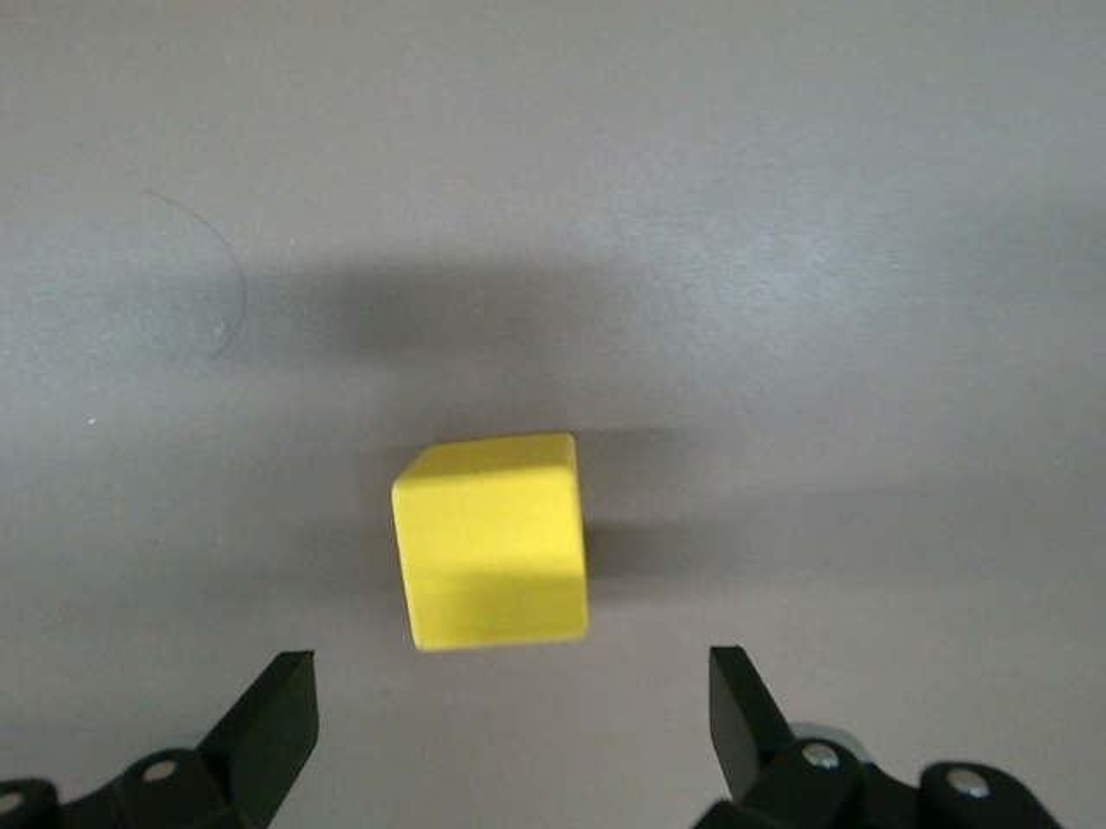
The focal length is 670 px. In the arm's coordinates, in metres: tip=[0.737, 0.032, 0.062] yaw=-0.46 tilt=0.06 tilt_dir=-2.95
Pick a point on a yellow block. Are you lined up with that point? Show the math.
Yellow block: pixel (489, 527)
Where the gripper would land: (522, 617)
Error right in the image: about -0.008 m
Error up in the image: about 0.026 m
Image right, in the arm's axes = (cos(yaw), sin(yaw)) = (cos(-0.46), sin(-0.46)) = (0.896, -0.444)
Image up, in the arm's axes = (-sin(yaw), cos(yaw)) = (0.444, 0.896)
Move = error right * image right + error up * image up = -0.008 * (0.896, -0.444) + 0.026 * (0.444, 0.896) = (0.004, 0.027) m
Target = tip + move = (0.737, 0.032) + (0.004, 0.027) = (0.741, 0.059) m
Length of the move = sqrt(0.004^2 + 0.027^2) = 0.027 m
Lined up (within 0.02 m)? 0.027 >= 0.02, so no
